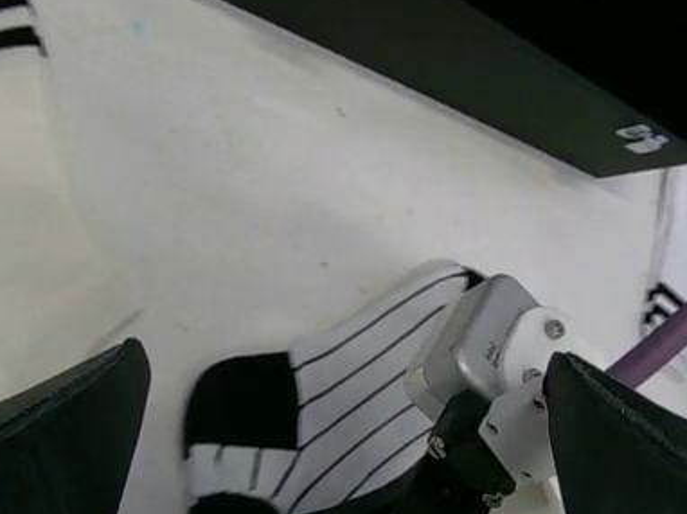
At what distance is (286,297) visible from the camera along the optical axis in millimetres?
321

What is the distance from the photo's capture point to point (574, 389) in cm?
12.6

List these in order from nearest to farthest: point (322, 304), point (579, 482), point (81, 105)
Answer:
point (579, 482), point (81, 105), point (322, 304)

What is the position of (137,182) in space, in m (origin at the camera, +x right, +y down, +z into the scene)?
(-0.081, -0.029, 0.281)

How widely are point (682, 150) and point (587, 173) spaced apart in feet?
0.245

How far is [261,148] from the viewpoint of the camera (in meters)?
0.318

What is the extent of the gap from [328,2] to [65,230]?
0.462ft

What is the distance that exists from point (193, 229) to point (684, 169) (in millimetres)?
426

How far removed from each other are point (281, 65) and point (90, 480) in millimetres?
242

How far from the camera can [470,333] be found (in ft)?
0.578

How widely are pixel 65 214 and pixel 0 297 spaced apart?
3.7 centimetres

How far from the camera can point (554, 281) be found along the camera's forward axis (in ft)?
1.481

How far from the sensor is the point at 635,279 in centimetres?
51.5

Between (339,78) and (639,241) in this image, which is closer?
(339,78)

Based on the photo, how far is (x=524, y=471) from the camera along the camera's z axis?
0.515ft

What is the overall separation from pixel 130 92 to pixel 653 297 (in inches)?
16.21

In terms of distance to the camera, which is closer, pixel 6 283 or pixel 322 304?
pixel 6 283

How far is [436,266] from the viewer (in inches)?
15.07

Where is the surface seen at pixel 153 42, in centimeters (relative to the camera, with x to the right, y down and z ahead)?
(-7.6, -8.6, 28.9)

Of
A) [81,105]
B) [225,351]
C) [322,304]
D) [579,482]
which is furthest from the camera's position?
[322,304]

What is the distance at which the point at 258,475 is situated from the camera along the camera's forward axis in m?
0.305

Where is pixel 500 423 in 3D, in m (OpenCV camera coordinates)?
(0.036, 0.037, 0.156)

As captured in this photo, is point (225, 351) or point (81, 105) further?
point (225, 351)
